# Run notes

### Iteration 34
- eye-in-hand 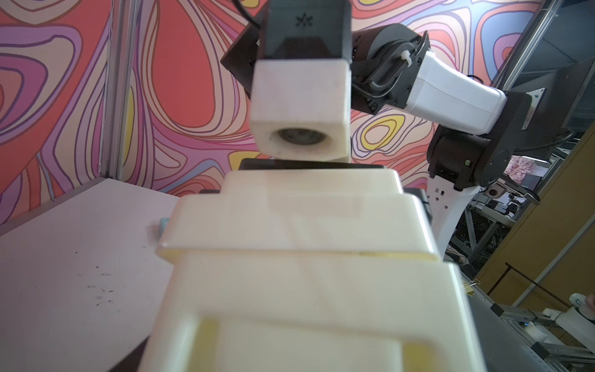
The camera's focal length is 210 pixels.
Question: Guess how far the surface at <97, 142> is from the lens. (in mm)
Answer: 526 mm


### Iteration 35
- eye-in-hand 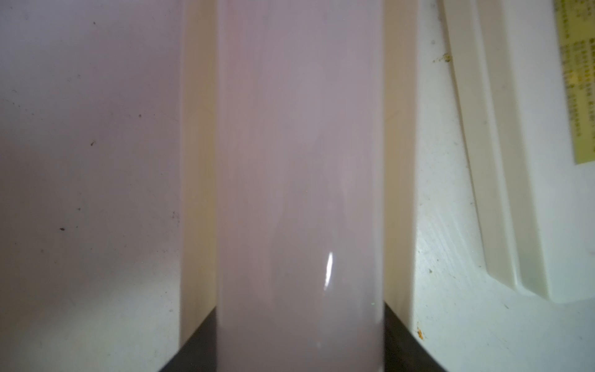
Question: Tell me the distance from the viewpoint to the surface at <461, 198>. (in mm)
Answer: 135 mm

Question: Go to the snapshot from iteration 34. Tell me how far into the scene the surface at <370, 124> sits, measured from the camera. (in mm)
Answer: 639 mm

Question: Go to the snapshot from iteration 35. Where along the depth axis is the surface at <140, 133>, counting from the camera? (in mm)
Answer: 137 mm

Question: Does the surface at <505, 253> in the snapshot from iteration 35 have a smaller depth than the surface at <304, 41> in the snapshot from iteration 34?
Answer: no

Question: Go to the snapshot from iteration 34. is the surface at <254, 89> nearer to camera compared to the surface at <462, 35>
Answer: yes

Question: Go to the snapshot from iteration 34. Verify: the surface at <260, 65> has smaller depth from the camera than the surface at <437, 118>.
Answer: yes

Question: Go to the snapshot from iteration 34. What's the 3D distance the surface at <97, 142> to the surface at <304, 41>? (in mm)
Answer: 692 mm

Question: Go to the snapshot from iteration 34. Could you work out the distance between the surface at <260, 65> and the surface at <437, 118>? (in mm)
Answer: 281 mm

